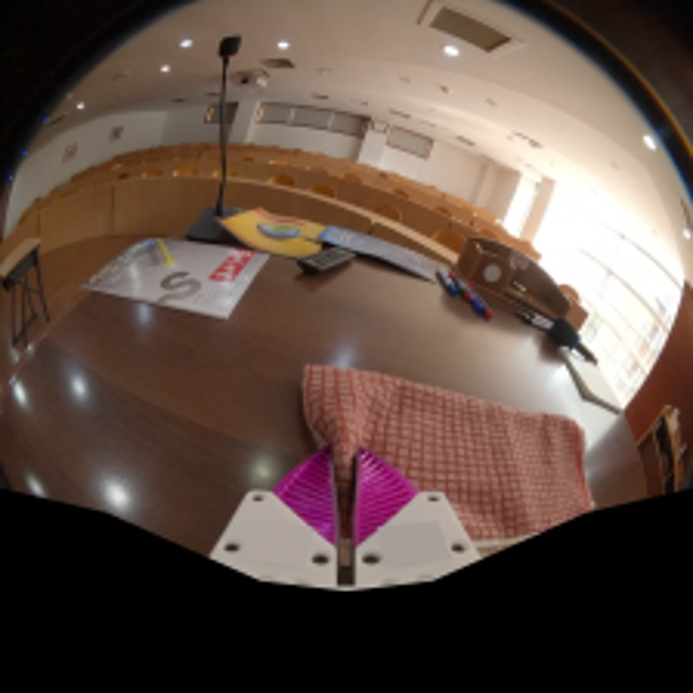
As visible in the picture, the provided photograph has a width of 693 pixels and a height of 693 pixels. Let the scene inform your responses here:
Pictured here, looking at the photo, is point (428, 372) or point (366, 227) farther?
point (366, 227)

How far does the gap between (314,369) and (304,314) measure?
112 millimetres

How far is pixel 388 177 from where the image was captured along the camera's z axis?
4.456 meters

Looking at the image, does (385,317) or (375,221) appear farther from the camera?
(375,221)

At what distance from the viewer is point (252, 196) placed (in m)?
2.192

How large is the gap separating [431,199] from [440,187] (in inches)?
138.78

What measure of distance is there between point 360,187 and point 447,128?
131.71 inches

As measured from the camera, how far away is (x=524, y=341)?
1.597 feet

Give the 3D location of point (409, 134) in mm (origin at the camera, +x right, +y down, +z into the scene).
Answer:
(1624, -5436, 5227)

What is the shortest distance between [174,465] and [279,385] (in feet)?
0.396

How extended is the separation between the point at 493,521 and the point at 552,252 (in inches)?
237.05

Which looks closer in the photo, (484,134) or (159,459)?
(159,459)

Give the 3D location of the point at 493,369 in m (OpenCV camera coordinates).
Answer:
(0.220, 0.036, 0.364)

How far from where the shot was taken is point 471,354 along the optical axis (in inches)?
14.89

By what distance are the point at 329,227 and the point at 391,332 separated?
17.55 inches

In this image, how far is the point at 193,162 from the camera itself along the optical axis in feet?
9.730

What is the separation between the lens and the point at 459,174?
5.713 m

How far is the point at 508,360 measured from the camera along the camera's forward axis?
0.403 m

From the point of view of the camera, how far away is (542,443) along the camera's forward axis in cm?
24.4

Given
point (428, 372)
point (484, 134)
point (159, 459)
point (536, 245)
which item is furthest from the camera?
point (536, 245)

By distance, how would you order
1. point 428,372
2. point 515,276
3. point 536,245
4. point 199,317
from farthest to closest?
point 536,245
point 515,276
point 428,372
point 199,317

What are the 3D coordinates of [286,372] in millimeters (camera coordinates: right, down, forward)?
(-58, 26, 254)

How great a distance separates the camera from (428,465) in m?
0.198
